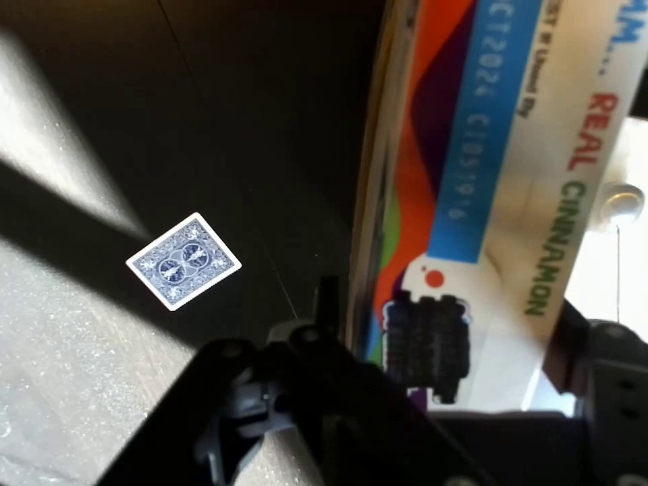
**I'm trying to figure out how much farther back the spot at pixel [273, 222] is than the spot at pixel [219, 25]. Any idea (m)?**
0.061

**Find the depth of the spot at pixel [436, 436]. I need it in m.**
0.079

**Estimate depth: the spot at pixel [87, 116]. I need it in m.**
0.411

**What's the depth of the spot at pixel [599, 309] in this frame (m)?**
0.343

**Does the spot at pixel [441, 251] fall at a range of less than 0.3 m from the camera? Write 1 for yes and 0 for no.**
1

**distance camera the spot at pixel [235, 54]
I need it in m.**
0.381

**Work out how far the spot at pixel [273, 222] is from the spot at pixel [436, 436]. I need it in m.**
0.365

